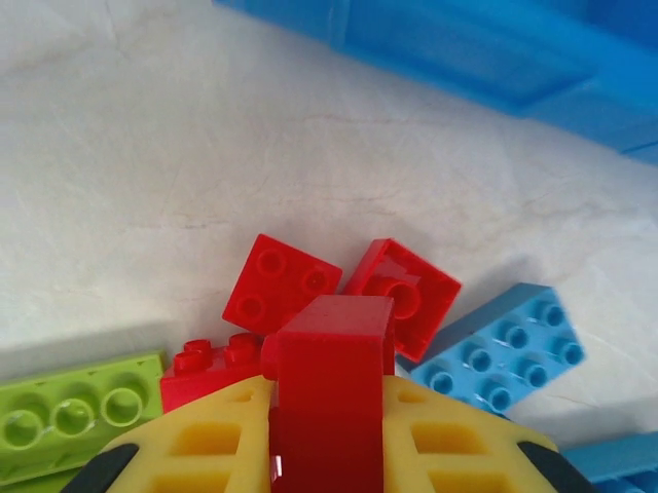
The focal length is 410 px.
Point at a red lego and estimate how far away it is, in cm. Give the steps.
Pixel: (280, 279)
Edge pixels: (264, 334), (301, 251)
Span in the image = √((301 − 264)² + (334 − 251)²) = 91 px
Real span ≈ 3.0 cm
Distance = focal length × real span / span in the image = 410 × 3.0 / 91 = 13.5 cm
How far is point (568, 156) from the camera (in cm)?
17.0
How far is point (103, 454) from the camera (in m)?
0.060
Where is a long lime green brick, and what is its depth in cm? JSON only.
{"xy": [60, 416], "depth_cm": 13.3}
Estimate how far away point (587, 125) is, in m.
0.138
